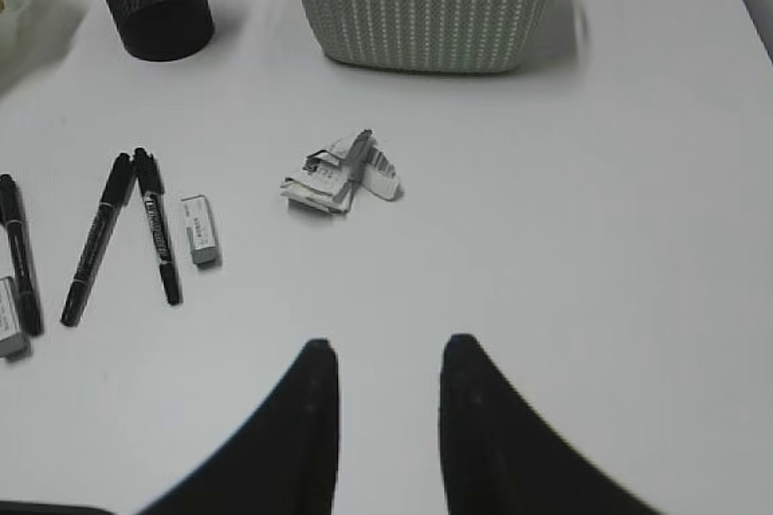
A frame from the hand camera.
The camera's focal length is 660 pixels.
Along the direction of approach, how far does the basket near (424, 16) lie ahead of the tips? 15.5 in
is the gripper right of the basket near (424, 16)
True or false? false
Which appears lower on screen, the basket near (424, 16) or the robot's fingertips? the robot's fingertips
